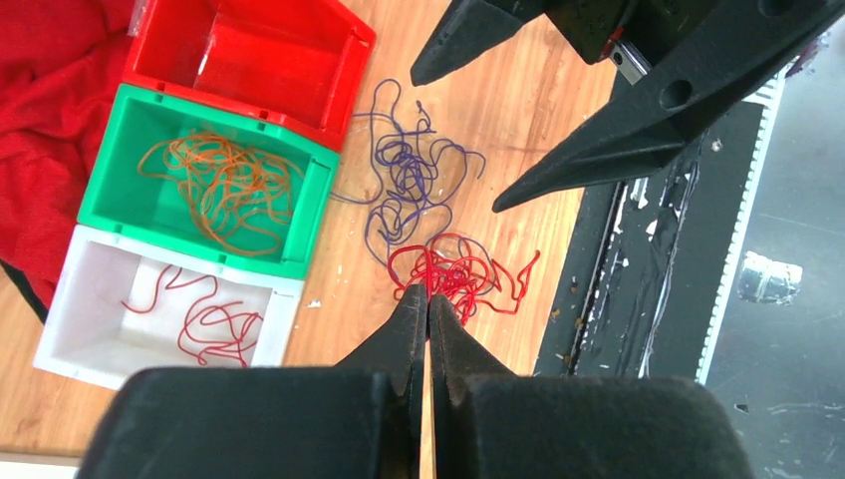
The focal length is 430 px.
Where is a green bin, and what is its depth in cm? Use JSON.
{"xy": [188, 243], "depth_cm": 34.5}
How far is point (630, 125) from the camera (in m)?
0.144
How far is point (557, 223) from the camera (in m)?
0.429
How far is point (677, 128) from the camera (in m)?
0.166
